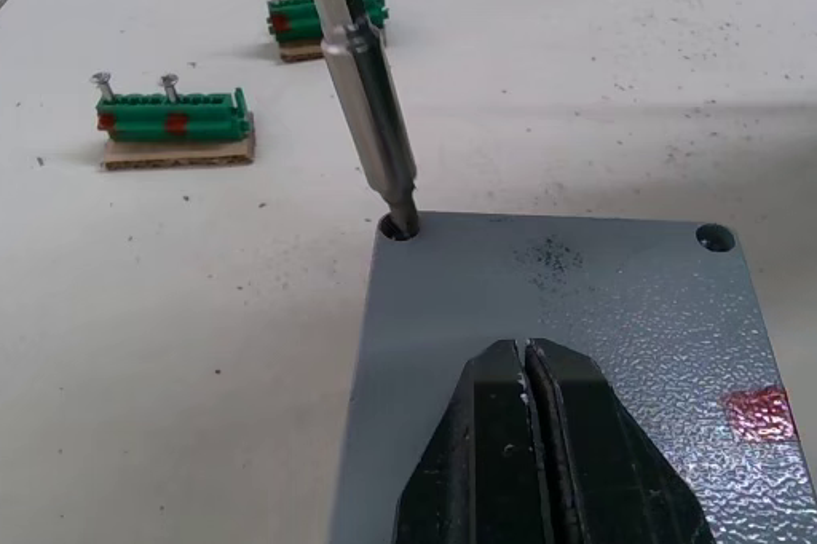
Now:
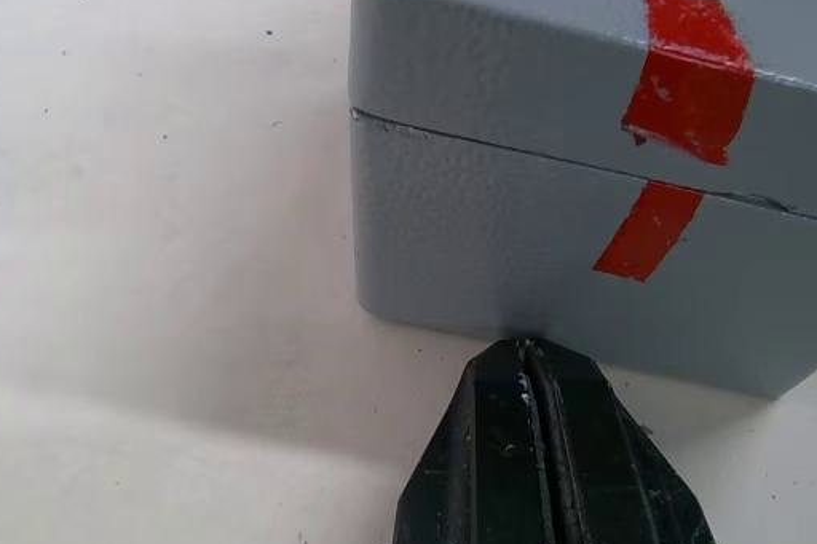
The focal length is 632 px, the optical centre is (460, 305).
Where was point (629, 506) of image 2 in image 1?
on the gripper
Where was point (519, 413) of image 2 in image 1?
on the gripper
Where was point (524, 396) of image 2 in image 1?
on the gripper
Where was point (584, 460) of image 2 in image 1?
on the gripper
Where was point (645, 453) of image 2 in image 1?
on the gripper
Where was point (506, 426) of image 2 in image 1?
on the gripper
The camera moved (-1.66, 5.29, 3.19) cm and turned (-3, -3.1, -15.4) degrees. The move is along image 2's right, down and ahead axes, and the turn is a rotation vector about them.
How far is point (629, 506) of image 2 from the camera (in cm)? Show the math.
Match in image 1: it moves with the camera, so can't triangulate
Estimated depth ≈ 6.2 cm
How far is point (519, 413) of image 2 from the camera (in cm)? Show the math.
Match in image 1: it moves with the camera, so can't triangulate
Estimated depth ≈ 7.0 cm
